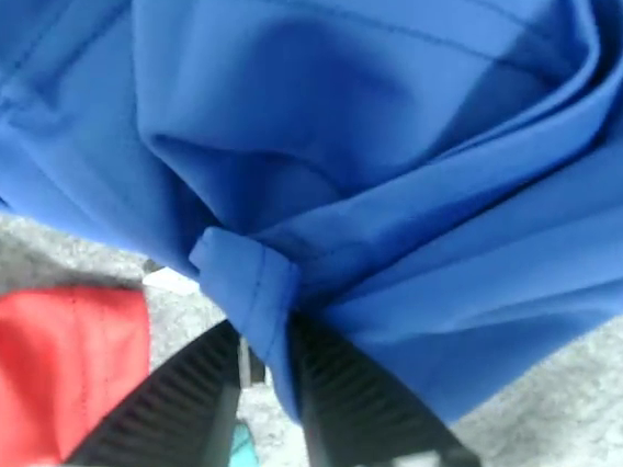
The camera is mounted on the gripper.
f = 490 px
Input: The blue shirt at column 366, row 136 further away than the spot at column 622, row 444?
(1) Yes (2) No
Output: (2)
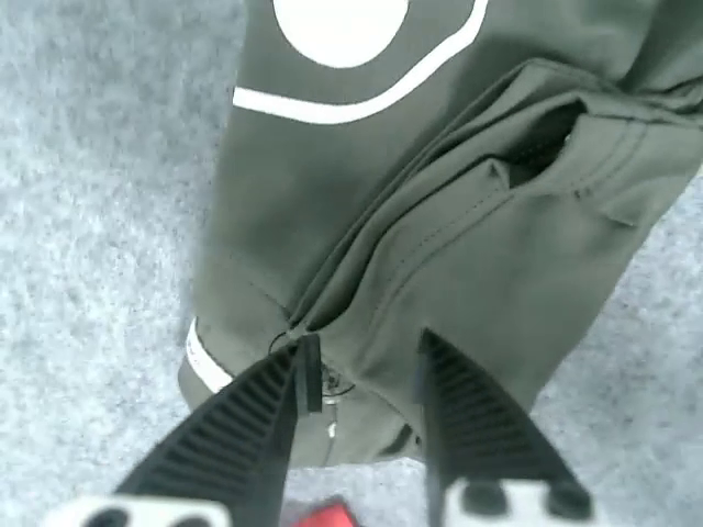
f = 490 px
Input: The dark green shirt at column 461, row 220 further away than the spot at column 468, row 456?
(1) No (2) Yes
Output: (2)
